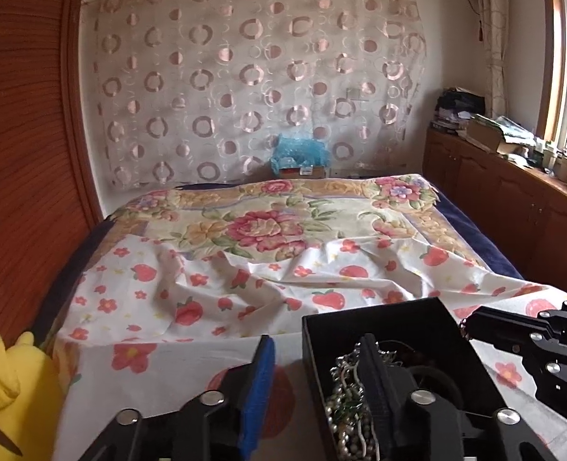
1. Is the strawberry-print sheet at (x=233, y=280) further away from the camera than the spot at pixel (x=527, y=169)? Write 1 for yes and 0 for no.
0
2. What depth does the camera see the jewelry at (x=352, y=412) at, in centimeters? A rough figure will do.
18 centimeters
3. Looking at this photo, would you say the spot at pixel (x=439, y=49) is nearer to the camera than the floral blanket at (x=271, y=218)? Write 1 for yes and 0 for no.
0
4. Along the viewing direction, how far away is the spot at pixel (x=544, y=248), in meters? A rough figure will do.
0.99 meters
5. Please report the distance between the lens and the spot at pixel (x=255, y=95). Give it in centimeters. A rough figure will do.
176 centimeters
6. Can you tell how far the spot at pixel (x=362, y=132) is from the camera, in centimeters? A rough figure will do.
192 centimeters
